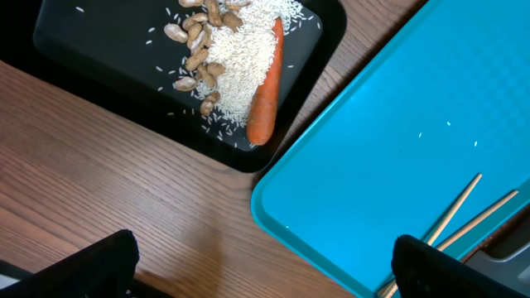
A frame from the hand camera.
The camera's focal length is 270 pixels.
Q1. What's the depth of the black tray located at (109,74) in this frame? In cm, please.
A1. 27.2

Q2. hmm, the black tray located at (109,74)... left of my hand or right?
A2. left

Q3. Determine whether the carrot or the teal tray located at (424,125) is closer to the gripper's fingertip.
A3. carrot

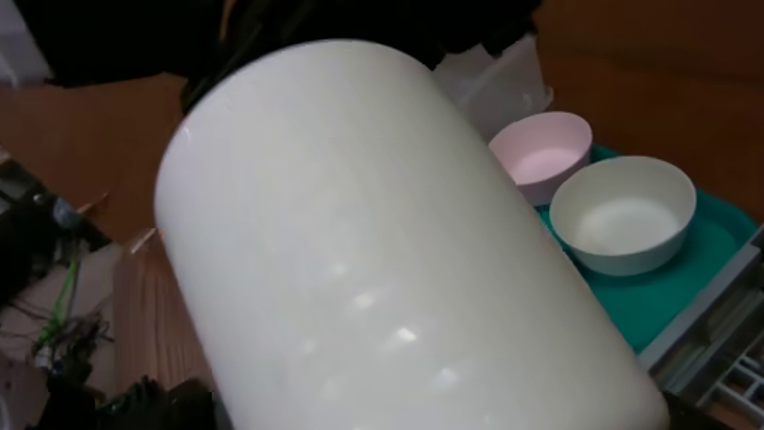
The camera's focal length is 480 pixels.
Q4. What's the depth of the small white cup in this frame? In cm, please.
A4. 43.6

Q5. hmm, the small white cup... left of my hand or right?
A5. right

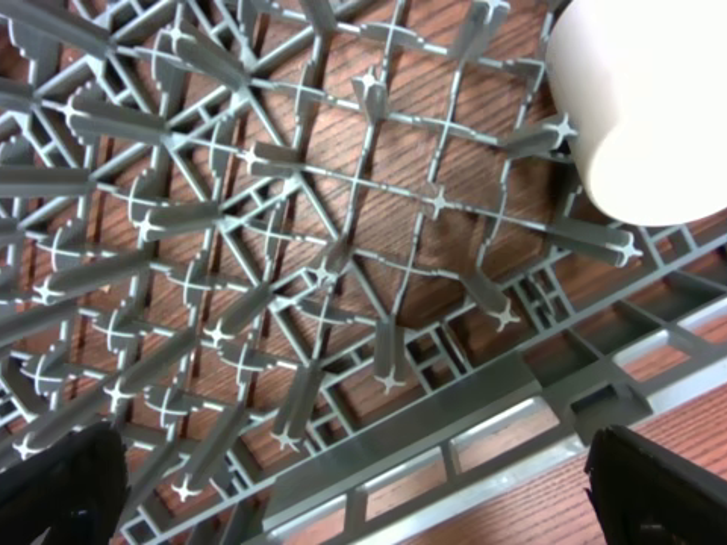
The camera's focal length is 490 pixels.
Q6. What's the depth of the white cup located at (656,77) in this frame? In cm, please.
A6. 16.2

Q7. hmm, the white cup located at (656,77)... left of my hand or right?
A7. right

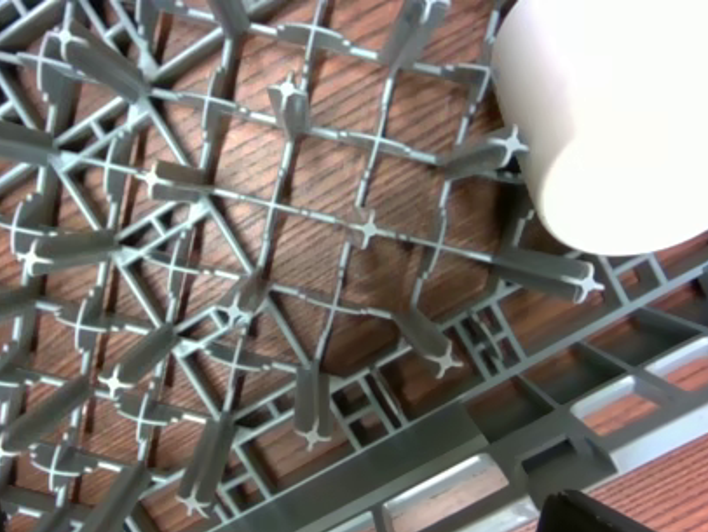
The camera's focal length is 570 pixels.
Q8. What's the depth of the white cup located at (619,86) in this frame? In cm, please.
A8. 16.1

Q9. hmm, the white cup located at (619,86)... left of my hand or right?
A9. right

